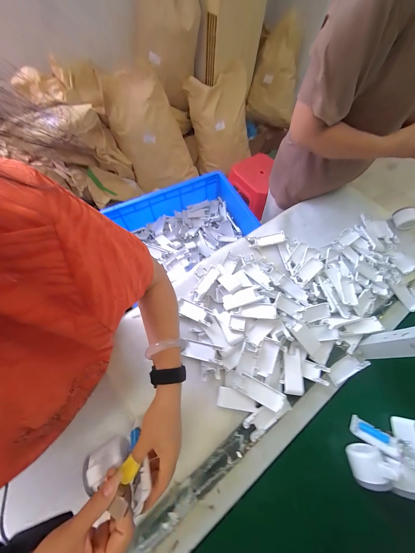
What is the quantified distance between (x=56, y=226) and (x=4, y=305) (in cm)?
6.7

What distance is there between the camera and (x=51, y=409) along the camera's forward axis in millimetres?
221

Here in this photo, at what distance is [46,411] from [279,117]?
7.530 feet

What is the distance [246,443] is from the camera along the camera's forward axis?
1.360ft

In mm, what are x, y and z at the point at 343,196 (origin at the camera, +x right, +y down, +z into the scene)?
(511, -299, 744)

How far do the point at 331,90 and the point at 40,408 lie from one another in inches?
28.54

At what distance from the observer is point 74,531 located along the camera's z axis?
0.722 feet

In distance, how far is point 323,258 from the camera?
0.58 m

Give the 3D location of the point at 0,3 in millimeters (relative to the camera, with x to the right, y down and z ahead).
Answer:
(-844, -1116, 811)

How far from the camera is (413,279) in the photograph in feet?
1.95

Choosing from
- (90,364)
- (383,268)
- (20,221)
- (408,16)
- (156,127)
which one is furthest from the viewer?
(156,127)

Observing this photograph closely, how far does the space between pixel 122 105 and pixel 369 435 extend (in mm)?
1642

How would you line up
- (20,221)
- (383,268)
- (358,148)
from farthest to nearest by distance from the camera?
(383,268)
(358,148)
(20,221)

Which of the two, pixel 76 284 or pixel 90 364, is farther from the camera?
pixel 90 364

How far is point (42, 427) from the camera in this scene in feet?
0.74

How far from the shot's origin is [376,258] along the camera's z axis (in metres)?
0.60

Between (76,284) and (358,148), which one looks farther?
(358,148)

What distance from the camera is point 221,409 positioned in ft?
1.41

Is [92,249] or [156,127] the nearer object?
[92,249]

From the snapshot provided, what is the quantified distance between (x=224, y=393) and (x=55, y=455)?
1.189 feet

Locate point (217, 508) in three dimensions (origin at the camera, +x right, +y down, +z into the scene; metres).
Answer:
(0.019, 0.437, 0.373)

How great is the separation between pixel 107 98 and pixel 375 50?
1221mm

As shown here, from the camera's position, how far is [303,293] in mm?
534
